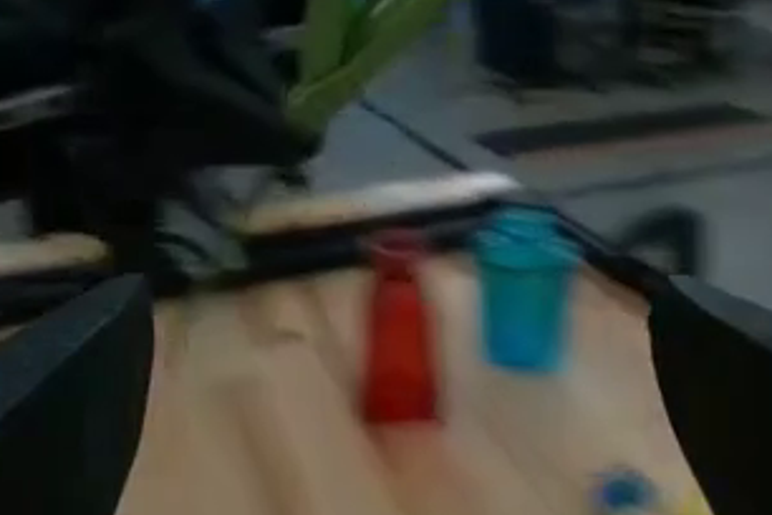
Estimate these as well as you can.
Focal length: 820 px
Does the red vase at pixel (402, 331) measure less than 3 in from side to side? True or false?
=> True
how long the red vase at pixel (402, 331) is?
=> I'd put the red vase at pixel (402, 331) at 11.3 cm.
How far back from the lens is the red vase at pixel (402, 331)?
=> Roughly 47.2 cm.
